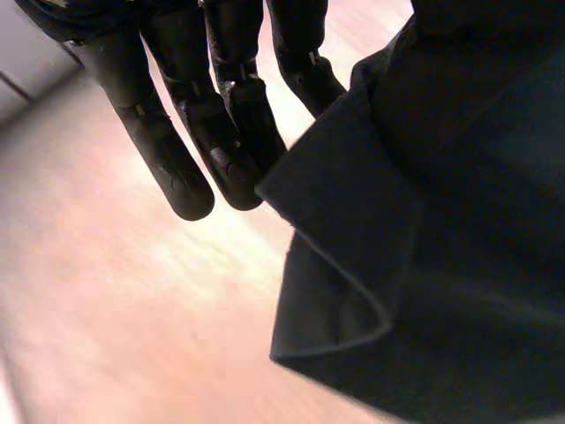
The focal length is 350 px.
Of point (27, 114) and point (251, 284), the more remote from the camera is point (27, 114).
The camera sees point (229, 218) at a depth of sixty-seven centimetres.
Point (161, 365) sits fifty-five centimetres from the camera.
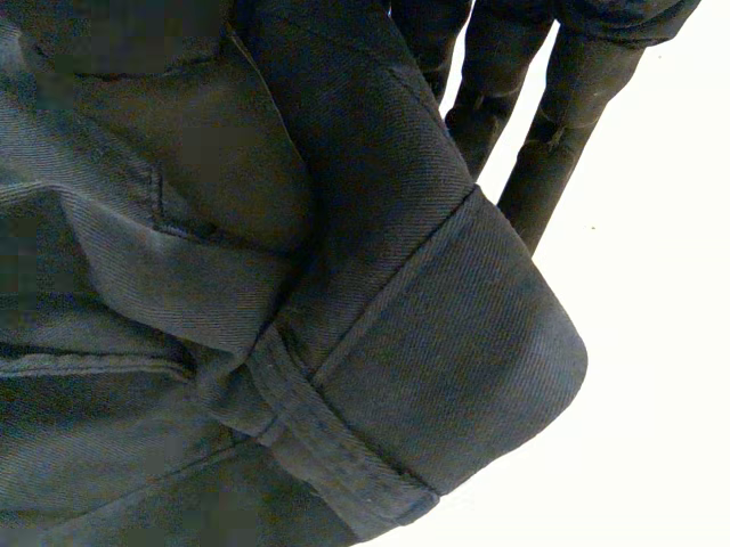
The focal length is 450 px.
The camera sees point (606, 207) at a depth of fifty-four centimetres.
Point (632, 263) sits fifty-four centimetres from the camera.
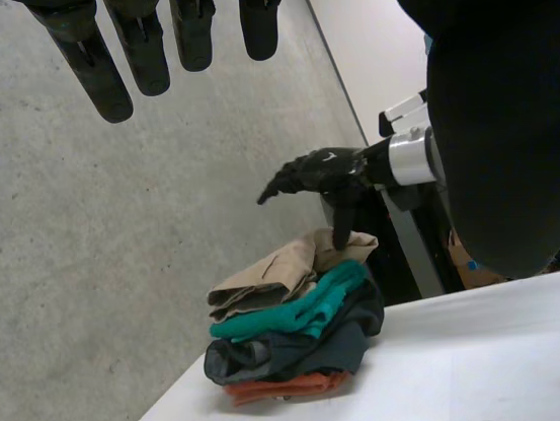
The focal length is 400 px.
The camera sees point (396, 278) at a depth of one hundred ninety-five centimetres.
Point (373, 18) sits two hundred thirty-five centimetres from the camera.
